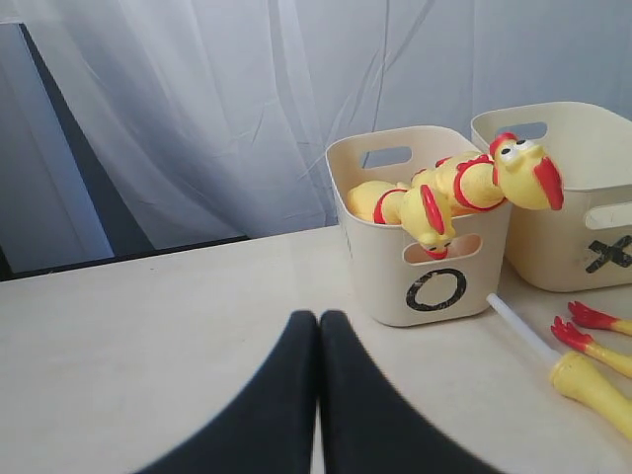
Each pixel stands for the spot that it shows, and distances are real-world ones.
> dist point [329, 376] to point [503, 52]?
Looks like 81.1 cm.
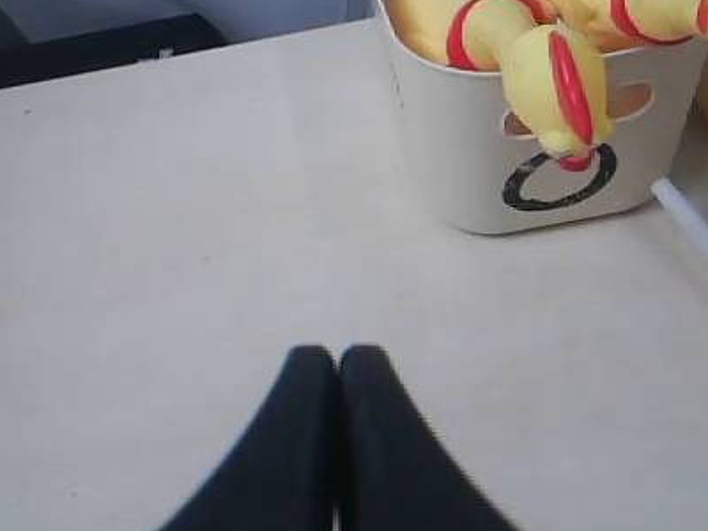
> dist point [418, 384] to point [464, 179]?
Looks like 11.8 cm.
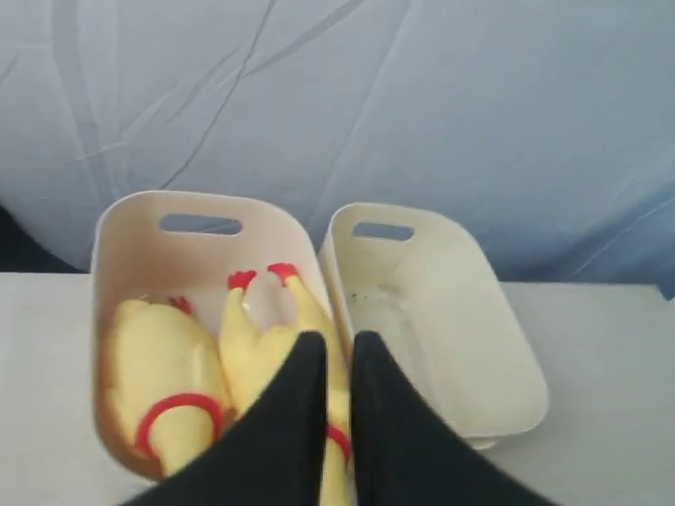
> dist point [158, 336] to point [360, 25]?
Looks like 35.4 cm.
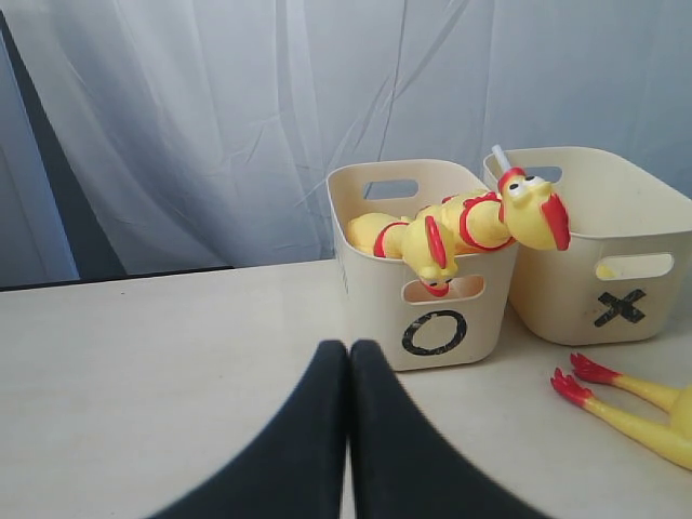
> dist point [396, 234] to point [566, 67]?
Looks like 49.4 cm.
